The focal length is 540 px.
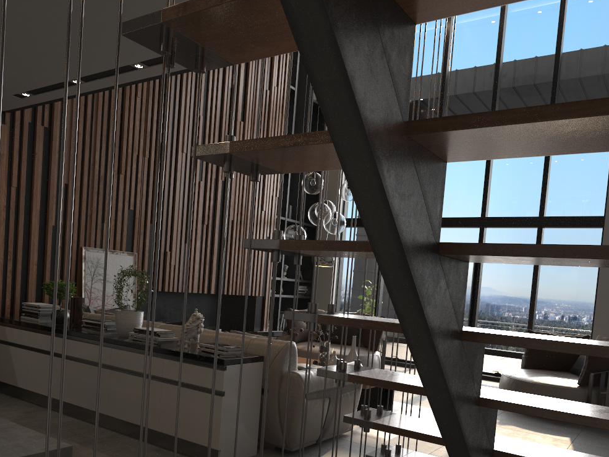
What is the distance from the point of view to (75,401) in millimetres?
4177

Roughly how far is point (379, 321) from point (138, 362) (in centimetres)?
267

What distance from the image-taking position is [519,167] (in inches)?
337

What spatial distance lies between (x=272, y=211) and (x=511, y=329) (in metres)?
4.18

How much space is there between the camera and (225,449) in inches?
131

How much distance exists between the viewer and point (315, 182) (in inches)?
233

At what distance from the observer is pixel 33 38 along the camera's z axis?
3704 mm

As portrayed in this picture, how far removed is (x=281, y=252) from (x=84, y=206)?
4.90 metres

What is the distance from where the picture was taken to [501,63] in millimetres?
8922

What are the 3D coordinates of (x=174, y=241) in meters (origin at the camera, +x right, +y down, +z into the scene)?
(-1.69, 0.17, 7.09)

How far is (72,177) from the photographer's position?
1.18 meters

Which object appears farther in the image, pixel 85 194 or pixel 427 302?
pixel 85 194

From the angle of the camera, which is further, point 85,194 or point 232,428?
point 85,194

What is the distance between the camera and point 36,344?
15.0 feet

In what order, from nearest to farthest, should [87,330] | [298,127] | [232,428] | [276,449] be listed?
[232,428], [276,449], [87,330], [298,127]

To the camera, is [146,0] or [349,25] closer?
[349,25]

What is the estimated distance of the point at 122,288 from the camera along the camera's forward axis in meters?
4.31

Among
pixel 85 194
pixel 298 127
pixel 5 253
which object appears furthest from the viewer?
pixel 298 127

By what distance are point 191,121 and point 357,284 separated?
13.8 ft

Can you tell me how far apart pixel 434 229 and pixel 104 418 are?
3555 millimetres

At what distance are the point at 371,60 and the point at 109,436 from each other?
11.8 ft

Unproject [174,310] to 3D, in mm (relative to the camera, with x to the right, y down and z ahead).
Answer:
(-1863, 1172, 7679)

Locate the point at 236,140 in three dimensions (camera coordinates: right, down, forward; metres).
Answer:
(-0.98, -1.25, 8.11)
